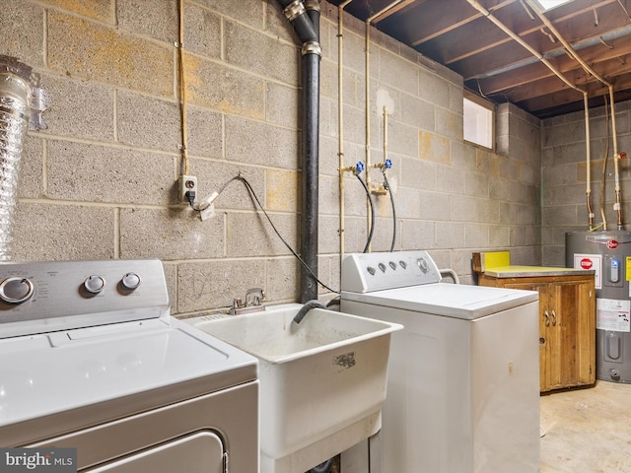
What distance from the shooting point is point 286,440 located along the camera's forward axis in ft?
3.21

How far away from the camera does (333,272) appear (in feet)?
6.20

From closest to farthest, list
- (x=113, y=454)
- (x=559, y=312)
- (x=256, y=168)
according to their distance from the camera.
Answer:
(x=113, y=454) < (x=256, y=168) < (x=559, y=312)

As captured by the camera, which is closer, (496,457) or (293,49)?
(496,457)

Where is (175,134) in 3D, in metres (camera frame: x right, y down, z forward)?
(-0.51, -0.37, 1.36)

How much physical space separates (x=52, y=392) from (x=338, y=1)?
198 cm

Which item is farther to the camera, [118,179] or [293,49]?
[293,49]

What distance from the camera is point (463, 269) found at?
8.80 ft

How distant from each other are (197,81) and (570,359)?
311 cm

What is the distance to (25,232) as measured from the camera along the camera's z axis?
108 centimetres

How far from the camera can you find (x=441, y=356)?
4.47 feet

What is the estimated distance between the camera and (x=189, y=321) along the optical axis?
1301 mm

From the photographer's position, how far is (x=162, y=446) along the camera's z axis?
0.62 meters

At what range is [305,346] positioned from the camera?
1536mm

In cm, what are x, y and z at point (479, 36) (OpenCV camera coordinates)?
(101, -123, 232)

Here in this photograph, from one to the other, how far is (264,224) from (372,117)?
94 cm

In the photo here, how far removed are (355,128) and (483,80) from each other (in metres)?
1.65

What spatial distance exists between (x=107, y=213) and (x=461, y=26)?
2283 mm

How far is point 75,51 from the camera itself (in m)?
1.17

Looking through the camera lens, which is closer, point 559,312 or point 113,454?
point 113,454

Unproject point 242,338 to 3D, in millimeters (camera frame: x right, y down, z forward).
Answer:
(-278, 386, 1422)

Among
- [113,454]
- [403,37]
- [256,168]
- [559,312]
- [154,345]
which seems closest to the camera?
[113,454]

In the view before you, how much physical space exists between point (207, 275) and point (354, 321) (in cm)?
58
